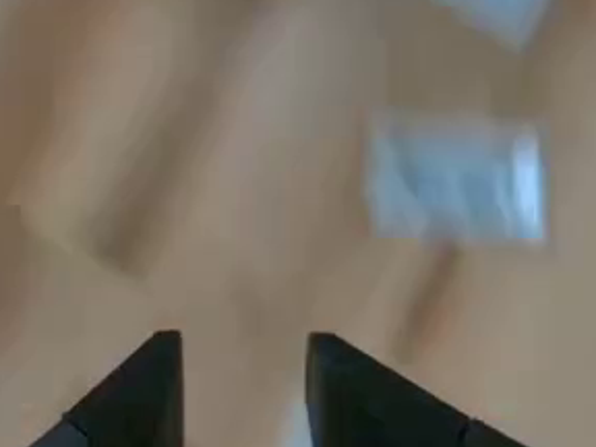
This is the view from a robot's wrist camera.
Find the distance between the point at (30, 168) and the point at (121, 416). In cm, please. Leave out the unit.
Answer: 16.4
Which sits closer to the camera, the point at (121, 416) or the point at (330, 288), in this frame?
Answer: point at (121, 416)
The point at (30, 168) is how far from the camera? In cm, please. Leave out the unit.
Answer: 21.3
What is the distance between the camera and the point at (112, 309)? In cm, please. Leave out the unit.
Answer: 21.8
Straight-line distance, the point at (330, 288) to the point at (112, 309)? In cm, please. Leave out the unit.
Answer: 7.5
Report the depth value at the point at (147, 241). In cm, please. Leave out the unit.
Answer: 22.2
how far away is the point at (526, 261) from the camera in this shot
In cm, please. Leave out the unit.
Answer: 25.4
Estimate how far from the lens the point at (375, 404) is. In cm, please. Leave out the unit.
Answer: 8.1
